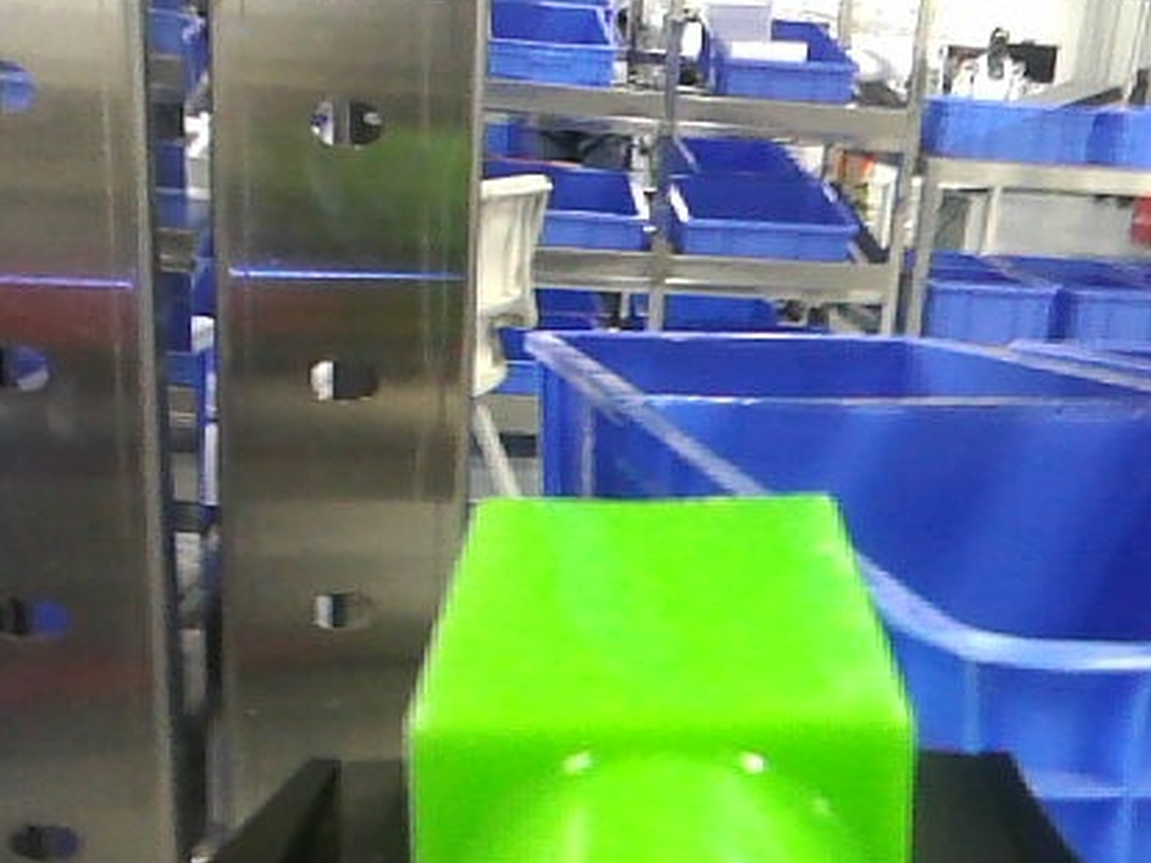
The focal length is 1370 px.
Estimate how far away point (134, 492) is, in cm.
26.2
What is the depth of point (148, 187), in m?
0.264
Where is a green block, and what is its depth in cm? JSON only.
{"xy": [661, 667], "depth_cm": 9.5}
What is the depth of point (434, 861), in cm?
8.8
